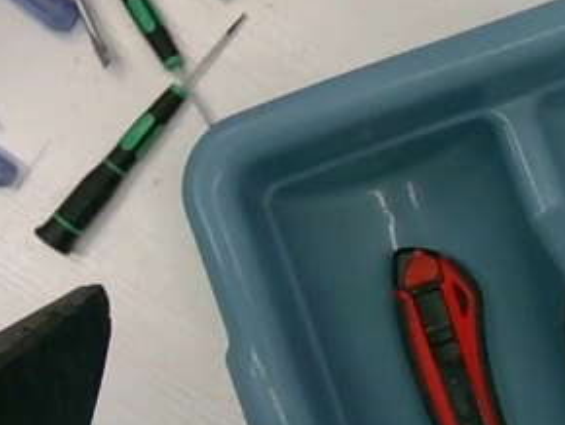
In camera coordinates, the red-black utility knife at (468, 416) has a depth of 33.3 centimeters.
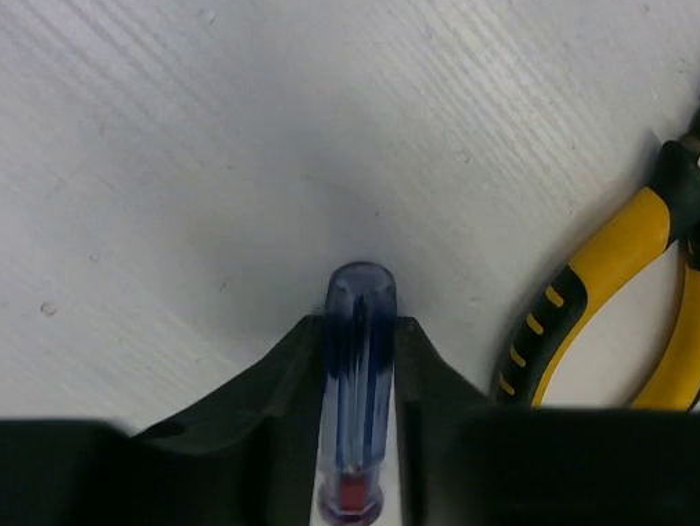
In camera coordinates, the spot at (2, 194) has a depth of 13.0 centimeters.
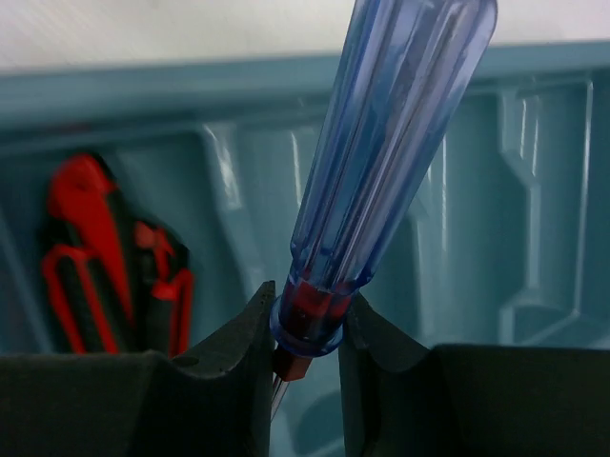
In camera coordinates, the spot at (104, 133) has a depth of 17.9 centimeters.
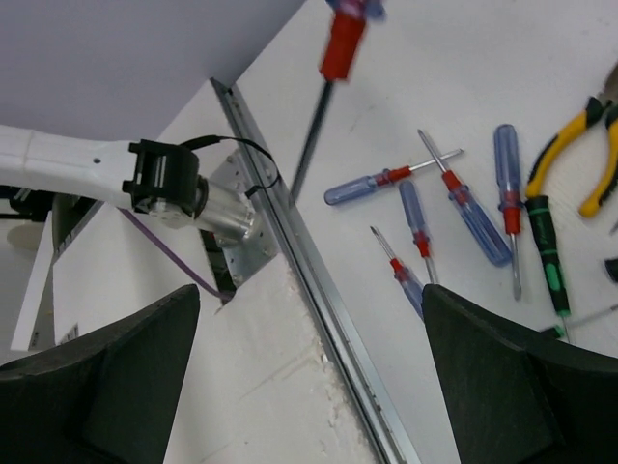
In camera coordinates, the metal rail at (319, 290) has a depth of 43.6 centimeters.
